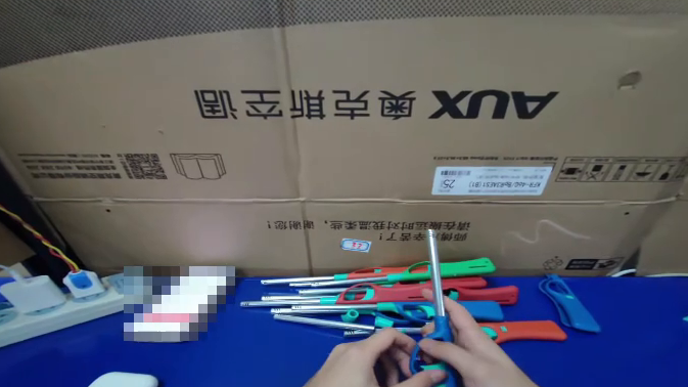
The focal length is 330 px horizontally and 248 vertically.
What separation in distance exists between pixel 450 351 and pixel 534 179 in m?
0.310

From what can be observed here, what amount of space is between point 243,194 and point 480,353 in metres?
0.363

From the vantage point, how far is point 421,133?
15.83 inches

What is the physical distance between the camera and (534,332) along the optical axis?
13.40 inches

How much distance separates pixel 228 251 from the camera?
490 millimetres

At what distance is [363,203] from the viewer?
44.9 cm

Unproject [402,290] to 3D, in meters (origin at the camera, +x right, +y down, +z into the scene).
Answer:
(0.078, 0.167, 0.405)

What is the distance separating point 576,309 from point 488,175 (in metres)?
0.260

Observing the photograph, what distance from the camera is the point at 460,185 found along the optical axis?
1.401 feet

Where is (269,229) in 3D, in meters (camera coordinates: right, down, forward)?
(-0.106, 0.069, 0.469)

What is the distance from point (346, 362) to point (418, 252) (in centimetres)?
28.3

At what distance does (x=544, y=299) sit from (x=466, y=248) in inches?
5.73

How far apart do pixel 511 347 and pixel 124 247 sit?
0.567m

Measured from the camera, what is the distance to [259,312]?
398 millimetres

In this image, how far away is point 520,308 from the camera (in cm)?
40.8

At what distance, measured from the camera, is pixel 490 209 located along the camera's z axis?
444mm

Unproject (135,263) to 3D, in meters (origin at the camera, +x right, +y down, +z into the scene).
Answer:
(-0.323, 0.144, 0.506)

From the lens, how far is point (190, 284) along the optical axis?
41.8 centimetres
